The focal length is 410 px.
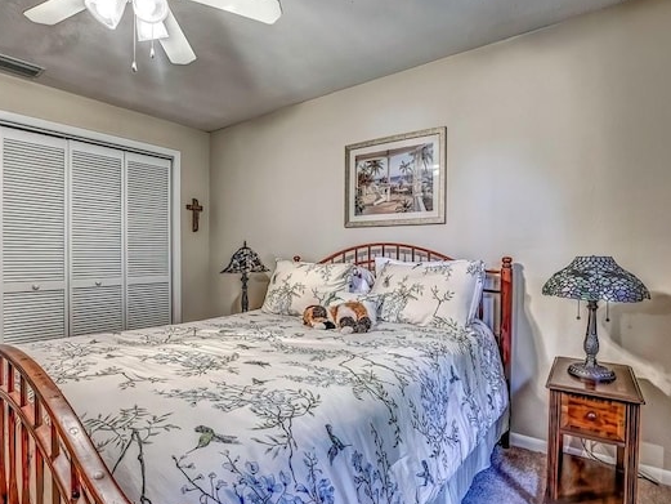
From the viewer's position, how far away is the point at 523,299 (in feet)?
8.24

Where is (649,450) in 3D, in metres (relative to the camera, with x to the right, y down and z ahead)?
(1.61, 1.02, 2.18)

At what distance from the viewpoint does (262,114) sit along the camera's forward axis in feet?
12.5

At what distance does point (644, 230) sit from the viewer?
7.20ft

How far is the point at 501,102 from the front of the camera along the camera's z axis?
2.62 m

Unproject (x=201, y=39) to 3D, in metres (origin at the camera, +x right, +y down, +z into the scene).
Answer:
(-0.81, -1.28, 2.43)

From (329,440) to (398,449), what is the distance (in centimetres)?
35

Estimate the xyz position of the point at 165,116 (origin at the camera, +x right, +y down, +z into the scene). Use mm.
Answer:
(-1630, -1291, 3810)

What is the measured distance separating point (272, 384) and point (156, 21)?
150 cm

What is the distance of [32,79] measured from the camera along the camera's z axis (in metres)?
2.91

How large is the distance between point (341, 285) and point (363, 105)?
1.47m

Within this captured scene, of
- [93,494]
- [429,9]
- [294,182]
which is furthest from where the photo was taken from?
[294,182]

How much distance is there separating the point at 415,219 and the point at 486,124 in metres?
0.75

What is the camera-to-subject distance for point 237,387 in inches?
48.1

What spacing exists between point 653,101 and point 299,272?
2.20 meters

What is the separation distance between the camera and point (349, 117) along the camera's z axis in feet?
10.7

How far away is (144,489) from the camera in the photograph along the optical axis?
0.78 m

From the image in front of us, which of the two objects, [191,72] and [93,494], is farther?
[191,72]

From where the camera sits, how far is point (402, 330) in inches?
85.2

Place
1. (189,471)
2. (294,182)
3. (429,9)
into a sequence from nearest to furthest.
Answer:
(189,471), (429,9), (294,182)

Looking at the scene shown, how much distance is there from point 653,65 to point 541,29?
2.04ft

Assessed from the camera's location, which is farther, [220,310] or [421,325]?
[220,310]

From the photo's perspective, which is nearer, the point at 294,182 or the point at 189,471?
the point at 189,471
